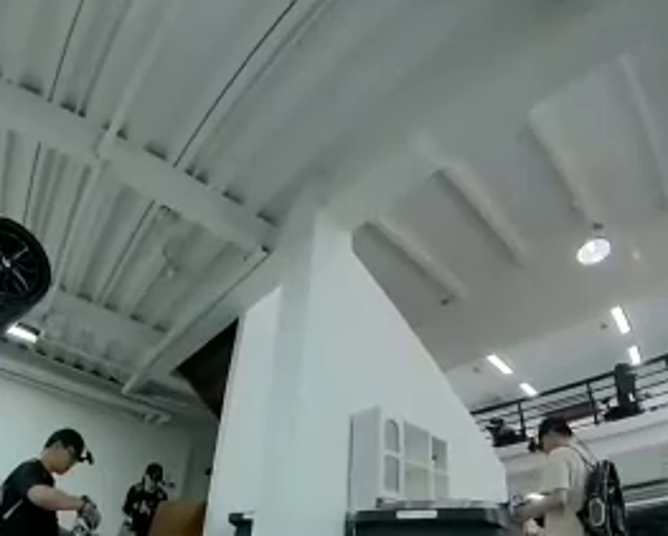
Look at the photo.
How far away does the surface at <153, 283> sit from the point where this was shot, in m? 2.732
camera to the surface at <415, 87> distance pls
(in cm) 169.1
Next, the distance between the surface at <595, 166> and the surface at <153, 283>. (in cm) 636.0
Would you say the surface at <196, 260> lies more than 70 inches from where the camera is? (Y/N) Y
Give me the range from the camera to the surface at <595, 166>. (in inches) 221.0
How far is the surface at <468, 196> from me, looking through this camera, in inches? 249.3
